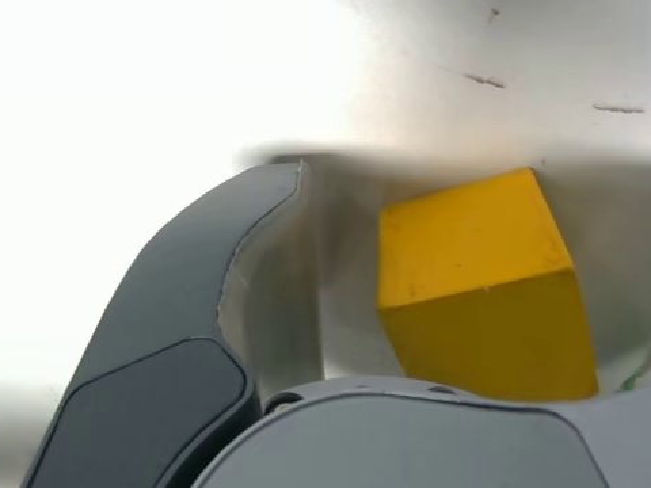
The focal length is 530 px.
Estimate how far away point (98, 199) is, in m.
0.157
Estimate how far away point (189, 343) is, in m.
0.074
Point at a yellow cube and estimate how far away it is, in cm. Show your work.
Position in the image: (480, 308)
Edge pixels: (383, 324), (576, 278)
Size in the image = √((576 − 383)² + (324 − 278)²) = 198 px
Physical size ≈ 3.9 cm
Distance from the camera = focal length × physical size / size in the image = 530 × 3.9 / 198 = 10.4 cm
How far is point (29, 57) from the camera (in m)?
0.135
